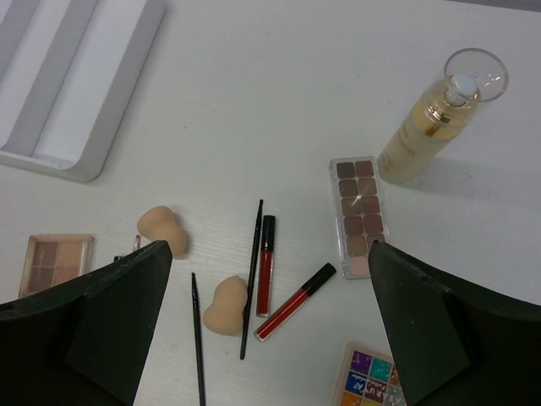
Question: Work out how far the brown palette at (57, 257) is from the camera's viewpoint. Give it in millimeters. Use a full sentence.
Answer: Along the camera's viewing axis, the brown palette at (57, 257) is 354 millimeters out.

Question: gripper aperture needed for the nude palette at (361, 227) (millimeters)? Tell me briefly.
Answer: Width-wise, the nude palette at (361, 227) comes in at 49 millimeters.

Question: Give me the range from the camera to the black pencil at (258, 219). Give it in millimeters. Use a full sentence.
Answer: The black pencil at (258, 219) lies at roughly 358 millimeters from the camera.

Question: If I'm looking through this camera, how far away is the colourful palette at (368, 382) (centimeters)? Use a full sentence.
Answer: Seen from the camera, the colourful palette at (368, 382) lies at a depth of 31 centimeters.

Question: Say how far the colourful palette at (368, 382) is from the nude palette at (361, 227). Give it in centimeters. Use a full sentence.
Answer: Measured in 3D, the distance from the colourful palette at (368, 382) to the nude palette at (361, 227) is 15 centimeters.

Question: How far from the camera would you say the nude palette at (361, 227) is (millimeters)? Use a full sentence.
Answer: The camera sees the nude palette at (361, 227) at a depth of 350 millimeters.

